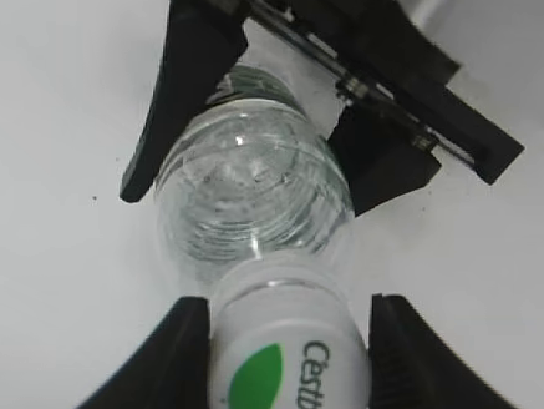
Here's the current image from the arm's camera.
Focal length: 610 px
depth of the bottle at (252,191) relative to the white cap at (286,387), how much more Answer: I'd say 0.062 meters.
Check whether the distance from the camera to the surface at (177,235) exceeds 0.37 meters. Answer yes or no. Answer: no
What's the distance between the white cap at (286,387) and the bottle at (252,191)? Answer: About 0.073 meters.
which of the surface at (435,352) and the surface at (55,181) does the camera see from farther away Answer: The surface at (55,181) is further.
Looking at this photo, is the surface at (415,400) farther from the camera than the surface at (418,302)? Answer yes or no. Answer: no
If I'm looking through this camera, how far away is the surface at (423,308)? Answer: The camera is 0.354 meters from the surface at (423,308).
